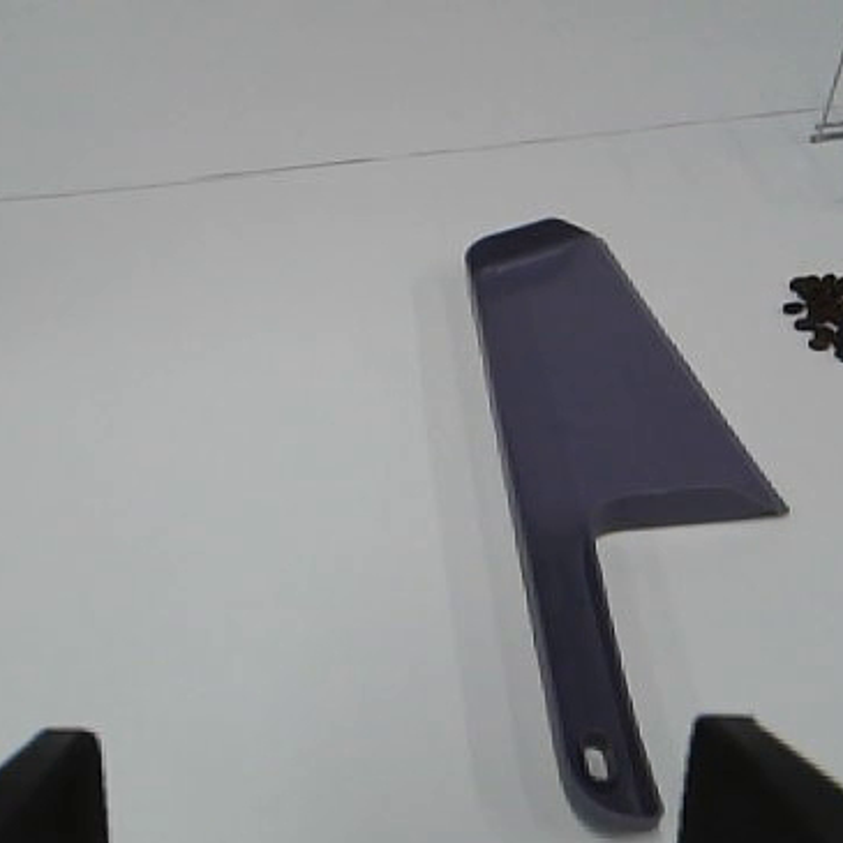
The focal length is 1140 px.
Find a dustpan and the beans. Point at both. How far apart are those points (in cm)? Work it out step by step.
Dustpan: at (613, 405), depth: about 52.1 cm
Beans: at (830, 317), depth: about 55.5 cm
Gap in the image plane: about 12.0 cm
Depth gap = 55.5 - 52.1 = 3.4 cm
Distance = sqrt(gap in the image plane^2 + depth gap^2) = sqrt(12.0^2 + 3.4^2) = 12.5 cm
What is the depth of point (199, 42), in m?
0.766
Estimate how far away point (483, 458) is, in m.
0.508
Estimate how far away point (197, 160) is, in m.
0.675
